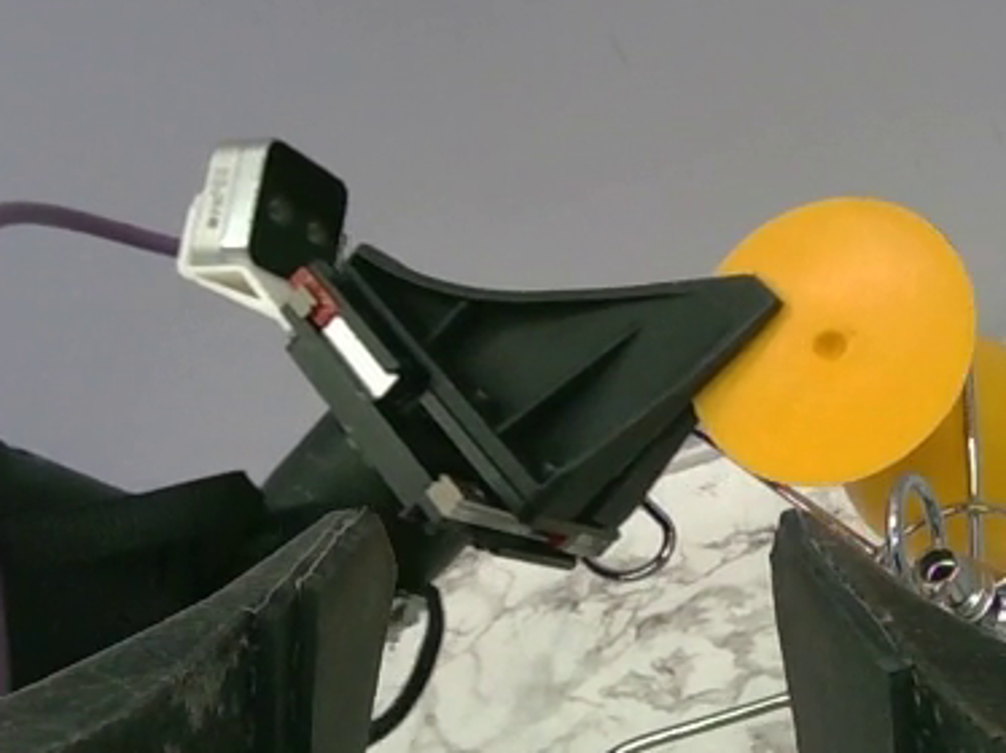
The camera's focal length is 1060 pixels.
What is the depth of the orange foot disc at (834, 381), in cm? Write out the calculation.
Real size ≈ 7.3 cm
Edges: (817, 485), (865, 199)
Size in pixels = √((865 - 817)² + (485 - 199)²) = 290 px
Distance = focal length × real size / size in pixels = 1060 × 7.3 / 290 = 26.7 cm
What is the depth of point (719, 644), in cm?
69.0
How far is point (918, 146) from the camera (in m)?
0.59
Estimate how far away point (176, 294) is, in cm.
68.8
